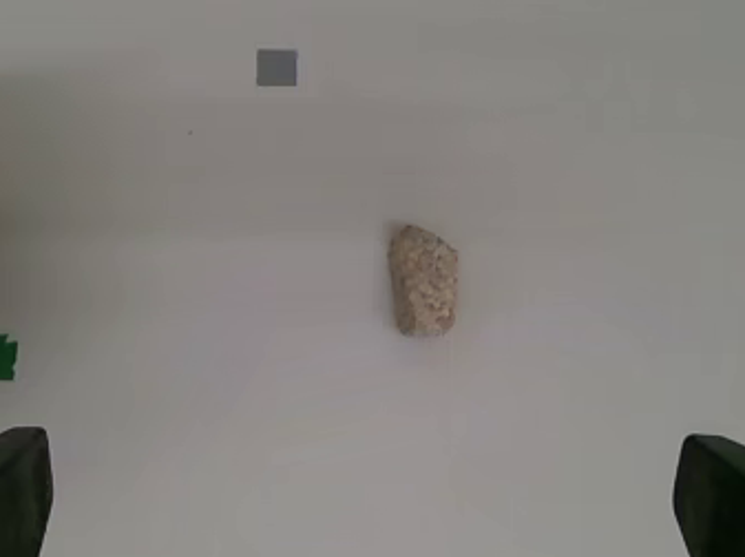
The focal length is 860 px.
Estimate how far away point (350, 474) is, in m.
0.457
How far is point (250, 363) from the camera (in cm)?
47.3
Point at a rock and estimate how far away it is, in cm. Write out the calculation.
Location: (421, 257)
Opposite edges: (423, 230), (423, 334)
Size in the image = 334 - 230 = 104 px
Real size ~ 6.0 cm
Distance from the camera = focal length * real size / size in the image = 860 * 6.0 / 104 = 49.6 cm
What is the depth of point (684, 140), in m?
0.520
